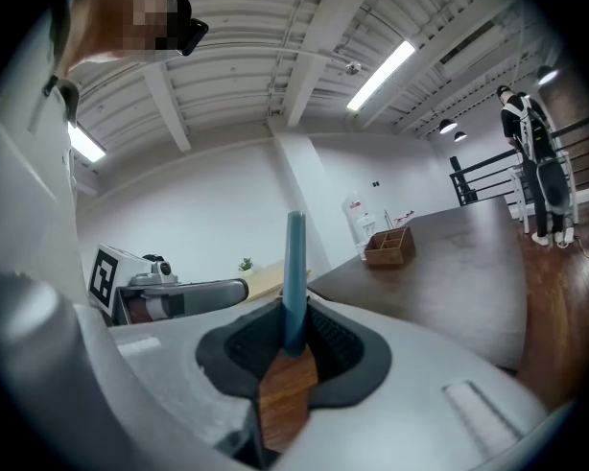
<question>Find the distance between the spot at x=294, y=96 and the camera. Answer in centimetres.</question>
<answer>It's about 132.7 centimetres away.</answer>
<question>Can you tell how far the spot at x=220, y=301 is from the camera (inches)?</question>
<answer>About 4.9 inches.</answer>
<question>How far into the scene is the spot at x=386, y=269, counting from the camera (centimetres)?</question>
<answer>About 50.7 centimetres from the camera.</answer>
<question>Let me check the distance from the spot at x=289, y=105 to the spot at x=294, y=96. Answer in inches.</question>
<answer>Around 8.4 inches, point to point.</answer>
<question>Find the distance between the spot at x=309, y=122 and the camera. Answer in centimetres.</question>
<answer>Estimated at 210.1 centimetres.</answer>
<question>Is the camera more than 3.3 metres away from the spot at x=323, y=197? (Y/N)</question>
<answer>N</answer>
